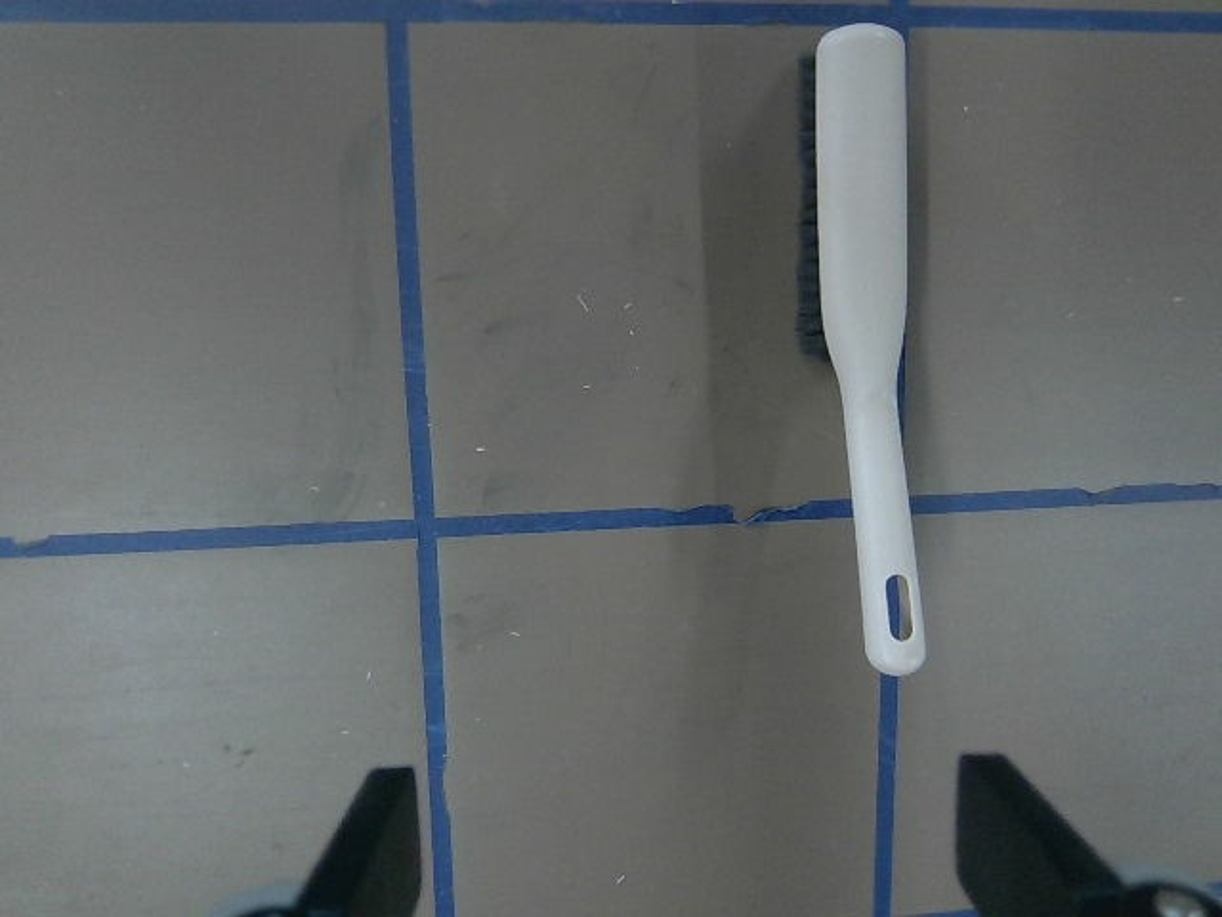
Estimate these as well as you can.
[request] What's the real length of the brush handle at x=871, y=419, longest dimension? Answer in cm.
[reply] 12.0
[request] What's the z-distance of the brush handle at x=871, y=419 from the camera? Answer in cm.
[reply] 38.7
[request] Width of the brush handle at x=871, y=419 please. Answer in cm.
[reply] 2.3
